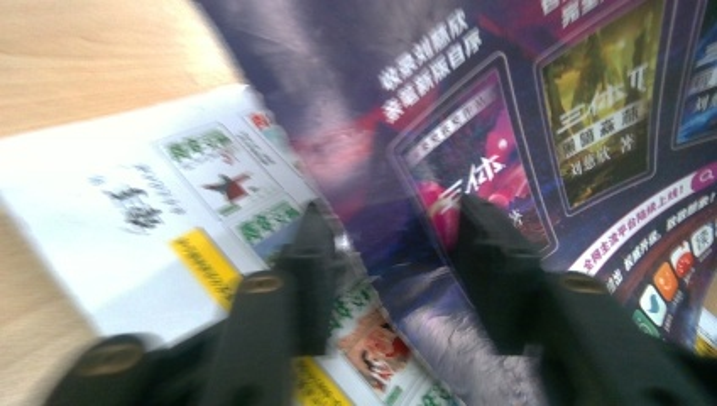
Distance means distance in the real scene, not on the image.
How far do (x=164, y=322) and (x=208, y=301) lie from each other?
11mm

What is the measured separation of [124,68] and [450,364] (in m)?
0.171

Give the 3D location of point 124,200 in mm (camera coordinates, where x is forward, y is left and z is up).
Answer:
(100, 65, 1)

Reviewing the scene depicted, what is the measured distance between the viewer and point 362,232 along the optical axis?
0.084 meters

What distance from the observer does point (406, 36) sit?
74 mm

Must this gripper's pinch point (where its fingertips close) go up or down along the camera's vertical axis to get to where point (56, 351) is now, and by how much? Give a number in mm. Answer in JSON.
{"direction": "down", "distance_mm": 31}

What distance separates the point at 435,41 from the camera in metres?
0.076

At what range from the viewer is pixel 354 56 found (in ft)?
0.239

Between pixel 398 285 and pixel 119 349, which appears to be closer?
pixel 119 349

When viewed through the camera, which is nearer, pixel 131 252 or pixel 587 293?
pixel 587 293

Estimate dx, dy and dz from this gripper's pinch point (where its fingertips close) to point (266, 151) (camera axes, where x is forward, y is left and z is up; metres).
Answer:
(0.019, 0.043, 0.026)

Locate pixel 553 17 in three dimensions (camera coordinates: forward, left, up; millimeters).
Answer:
(82, -44, 42)

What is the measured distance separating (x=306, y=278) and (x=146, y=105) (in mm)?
122

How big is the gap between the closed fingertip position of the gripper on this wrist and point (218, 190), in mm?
55

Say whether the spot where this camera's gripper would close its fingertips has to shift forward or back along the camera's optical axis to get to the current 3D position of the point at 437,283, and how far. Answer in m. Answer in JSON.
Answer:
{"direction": "back", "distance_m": 0.022}

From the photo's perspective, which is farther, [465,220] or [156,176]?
[156,176]

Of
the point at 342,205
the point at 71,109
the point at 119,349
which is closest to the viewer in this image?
the point at 119,349

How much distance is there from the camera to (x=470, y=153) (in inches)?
3.48

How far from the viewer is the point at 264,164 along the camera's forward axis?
0.423 ft

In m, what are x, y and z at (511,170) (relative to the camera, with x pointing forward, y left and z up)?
(0.095, -0.040, 0.009)

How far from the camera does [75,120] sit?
13.4 cm

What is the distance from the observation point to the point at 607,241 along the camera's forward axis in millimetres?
105

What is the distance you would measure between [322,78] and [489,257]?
5.0 cm

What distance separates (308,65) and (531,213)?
0.070 m

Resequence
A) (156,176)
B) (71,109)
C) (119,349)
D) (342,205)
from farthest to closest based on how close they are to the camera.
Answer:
(71,109)
(156,176)
(342,205)
(119,349)

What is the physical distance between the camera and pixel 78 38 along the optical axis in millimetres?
156

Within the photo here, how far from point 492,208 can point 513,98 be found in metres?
0.027
